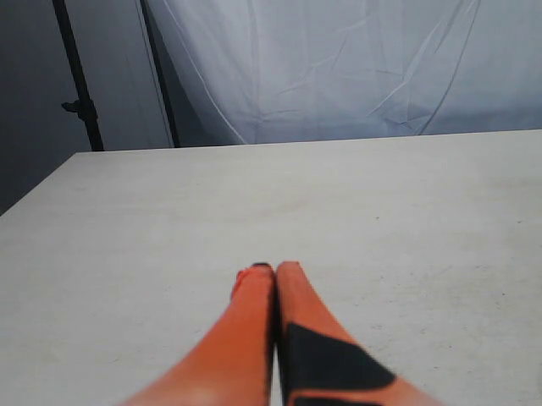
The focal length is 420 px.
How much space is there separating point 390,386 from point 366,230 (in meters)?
0.429

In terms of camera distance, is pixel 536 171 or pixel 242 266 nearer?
pixel 242 266

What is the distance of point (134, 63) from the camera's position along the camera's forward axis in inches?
36.63

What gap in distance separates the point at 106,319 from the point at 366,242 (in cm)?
27.5

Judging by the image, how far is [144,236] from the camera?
505mm

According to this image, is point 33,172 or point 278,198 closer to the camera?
point 278,198

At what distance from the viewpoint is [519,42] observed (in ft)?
2.301

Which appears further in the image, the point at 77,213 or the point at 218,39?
the point at 218,39

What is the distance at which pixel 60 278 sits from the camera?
446 mm

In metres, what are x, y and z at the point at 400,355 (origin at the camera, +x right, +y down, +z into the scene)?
(0.103, 0.136, 0.333)

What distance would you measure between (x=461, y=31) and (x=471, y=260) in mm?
445

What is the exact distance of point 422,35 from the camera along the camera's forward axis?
706mm

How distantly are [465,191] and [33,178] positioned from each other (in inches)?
45.65

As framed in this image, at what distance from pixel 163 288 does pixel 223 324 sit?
0.359 meters

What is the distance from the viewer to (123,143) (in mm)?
1062

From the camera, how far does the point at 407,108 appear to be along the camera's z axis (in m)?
0.767

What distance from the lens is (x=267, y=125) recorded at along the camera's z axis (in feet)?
2.622

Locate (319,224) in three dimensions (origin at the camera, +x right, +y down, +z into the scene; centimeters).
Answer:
(6.0, 4.8, 49.9)

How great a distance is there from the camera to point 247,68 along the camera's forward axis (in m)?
0.752

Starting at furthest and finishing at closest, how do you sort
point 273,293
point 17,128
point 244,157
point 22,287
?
point 17,128
point 244,157
point 22,287
point 273,293

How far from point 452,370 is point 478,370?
0.019m

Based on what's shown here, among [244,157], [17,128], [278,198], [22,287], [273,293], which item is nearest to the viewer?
[273,293]

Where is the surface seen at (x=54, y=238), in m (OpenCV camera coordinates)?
(-0.264, 0.066, 0.517)
